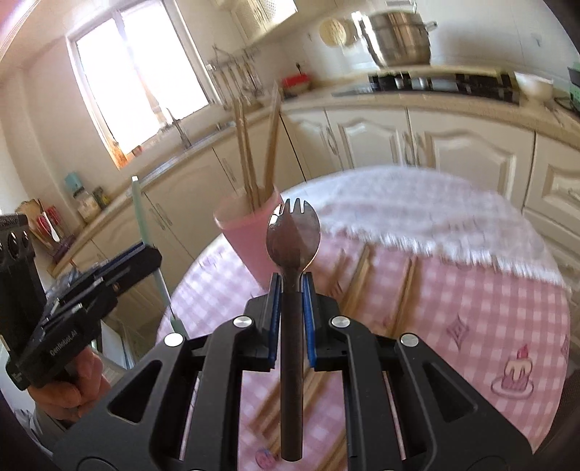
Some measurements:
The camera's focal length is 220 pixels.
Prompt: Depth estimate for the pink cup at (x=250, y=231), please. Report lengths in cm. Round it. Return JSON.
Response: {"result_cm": 23}

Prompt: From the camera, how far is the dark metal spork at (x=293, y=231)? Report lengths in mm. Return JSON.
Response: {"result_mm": 128}

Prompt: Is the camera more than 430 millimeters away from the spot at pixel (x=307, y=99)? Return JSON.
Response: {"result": true}

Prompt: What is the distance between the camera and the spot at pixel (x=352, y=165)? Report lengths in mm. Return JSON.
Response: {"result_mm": 975}

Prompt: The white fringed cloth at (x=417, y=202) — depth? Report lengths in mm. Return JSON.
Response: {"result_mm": 299}

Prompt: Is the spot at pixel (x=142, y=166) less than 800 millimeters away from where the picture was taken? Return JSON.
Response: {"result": false}

